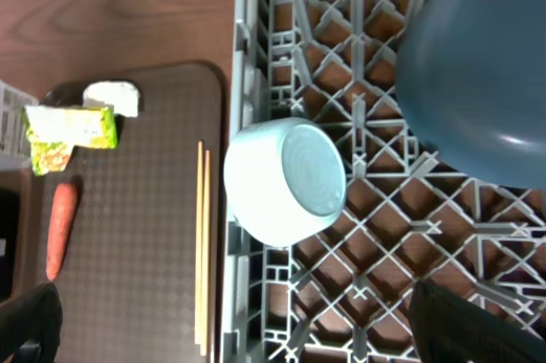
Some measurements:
Q: Okay, so there's the large dark blue round dish at (487, 63). Is the orange carrot at (64, 208) closer to the camera than that, or farther?
A: farther
Q: quick one: does the orange carrot at (64, 208) move right or left to get to the large dark blue round dish at (487, 63)?
A: right
Q: Which way in the image, up or down, should the robot move the large dark blue round dish at (487, 63) to put it at the orange carrot at (64, 208)?
A: down
